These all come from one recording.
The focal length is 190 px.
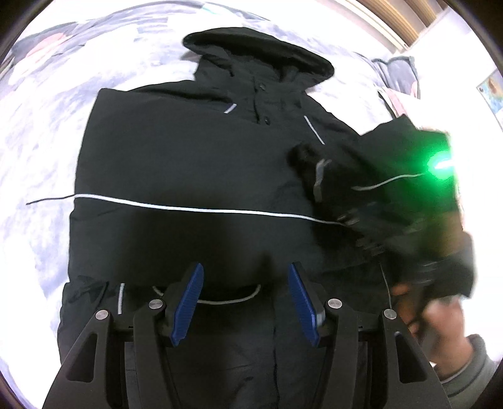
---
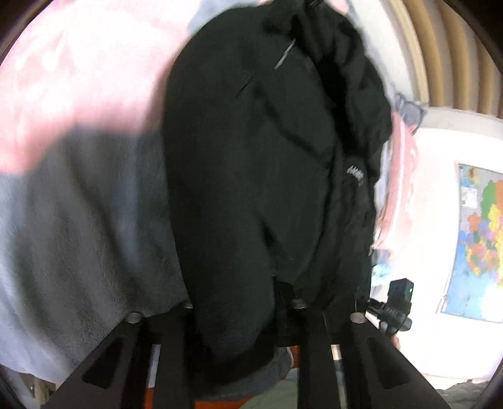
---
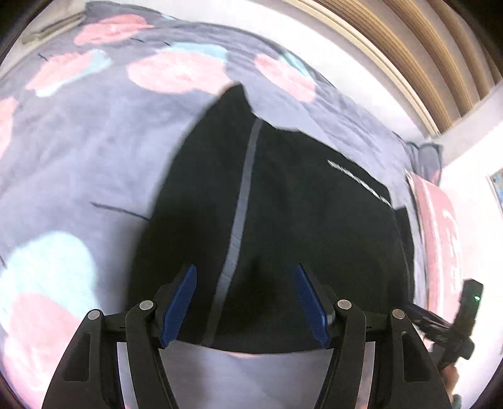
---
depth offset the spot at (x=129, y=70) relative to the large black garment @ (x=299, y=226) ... 6 cm
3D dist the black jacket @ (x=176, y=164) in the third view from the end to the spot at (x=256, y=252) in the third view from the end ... 13 cm
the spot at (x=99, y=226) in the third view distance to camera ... 16 cm
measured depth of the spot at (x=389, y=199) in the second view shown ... 63 cm
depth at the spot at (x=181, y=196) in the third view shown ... 15 cm
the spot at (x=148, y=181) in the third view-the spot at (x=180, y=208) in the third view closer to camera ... The spot at (x=180, y=208) in the third view
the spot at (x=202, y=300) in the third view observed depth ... 13 cm
